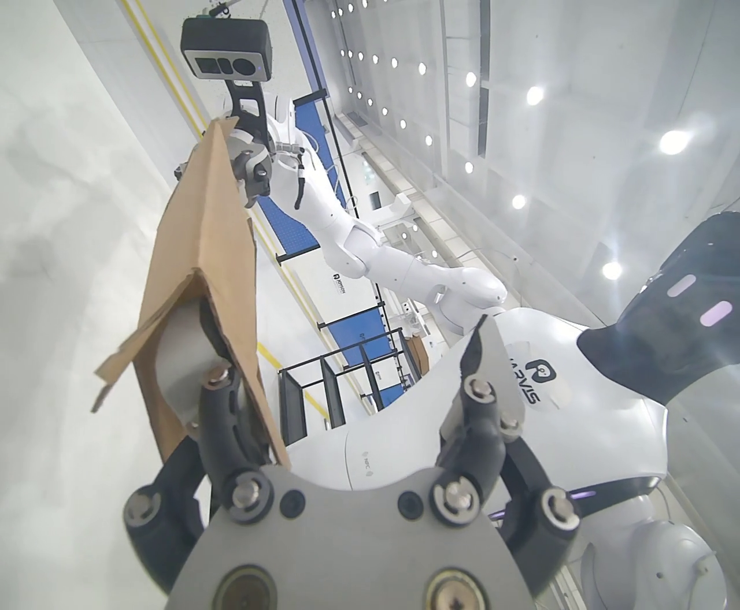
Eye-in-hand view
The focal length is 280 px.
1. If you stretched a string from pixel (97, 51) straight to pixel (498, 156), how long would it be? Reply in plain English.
The straight-line distance between pixel (97, 51) and pixel (498, 156) is 4.77 metres.
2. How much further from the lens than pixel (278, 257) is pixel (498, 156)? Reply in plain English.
The depth gap between pixel (278, 257) and the farther pixel (498, 156) is 0.77 metres.
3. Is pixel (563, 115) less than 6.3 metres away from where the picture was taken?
Yes.
